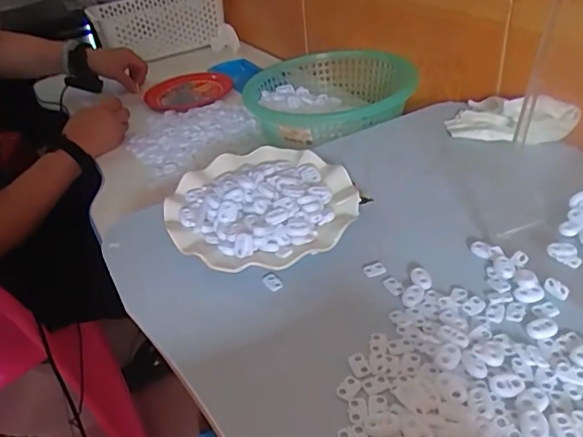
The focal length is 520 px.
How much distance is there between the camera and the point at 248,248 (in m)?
0.45

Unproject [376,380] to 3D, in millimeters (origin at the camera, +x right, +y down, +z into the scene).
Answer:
(58, 112, 364)

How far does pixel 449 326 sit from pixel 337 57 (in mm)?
547

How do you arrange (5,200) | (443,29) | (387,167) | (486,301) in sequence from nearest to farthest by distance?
(486,301) < (387,167) < (443,29) < (5,200)

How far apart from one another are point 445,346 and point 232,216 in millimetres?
222

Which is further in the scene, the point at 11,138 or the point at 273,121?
the point at 11,138

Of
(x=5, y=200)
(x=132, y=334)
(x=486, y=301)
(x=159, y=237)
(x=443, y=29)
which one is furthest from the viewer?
(x=132, y=334)

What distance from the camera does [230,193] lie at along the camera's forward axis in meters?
0.51

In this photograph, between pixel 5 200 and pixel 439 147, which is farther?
pixel 5 200

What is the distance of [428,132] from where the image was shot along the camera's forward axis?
24.77 inches

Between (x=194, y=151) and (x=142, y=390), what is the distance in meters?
0.78

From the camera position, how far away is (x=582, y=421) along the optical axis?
32.6cm

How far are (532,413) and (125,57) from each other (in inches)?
41.61

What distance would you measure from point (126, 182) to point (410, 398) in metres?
0.58

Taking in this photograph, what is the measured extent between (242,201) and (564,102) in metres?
0.36

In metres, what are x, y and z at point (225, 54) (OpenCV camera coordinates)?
(-0.161, -0.398, 1.254)

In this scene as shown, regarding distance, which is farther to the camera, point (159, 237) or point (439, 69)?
point (439, 69)

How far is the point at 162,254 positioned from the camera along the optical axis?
0.49m

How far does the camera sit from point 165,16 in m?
1.37

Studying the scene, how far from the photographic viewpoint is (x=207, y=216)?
49.6cm

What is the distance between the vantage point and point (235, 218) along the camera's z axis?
488mm

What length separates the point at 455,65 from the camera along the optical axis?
674 millimetres

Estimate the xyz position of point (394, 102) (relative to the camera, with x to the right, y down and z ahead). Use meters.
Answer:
(0.128, -0.146, 0.661)
